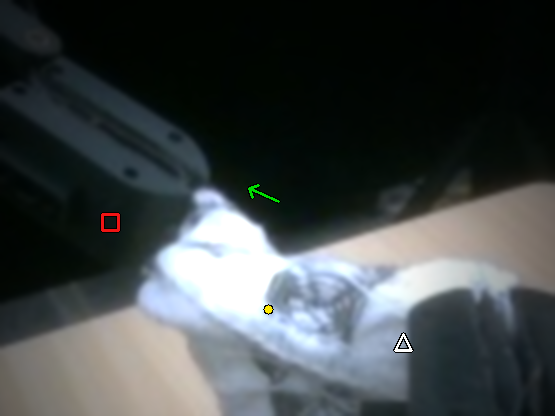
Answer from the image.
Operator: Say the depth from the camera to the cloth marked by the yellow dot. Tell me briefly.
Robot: Around 12 cm.
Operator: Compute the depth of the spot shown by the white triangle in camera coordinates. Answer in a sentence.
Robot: The camera is 11 cm from the spot shown by the white triangle.
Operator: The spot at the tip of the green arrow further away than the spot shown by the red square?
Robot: Yes
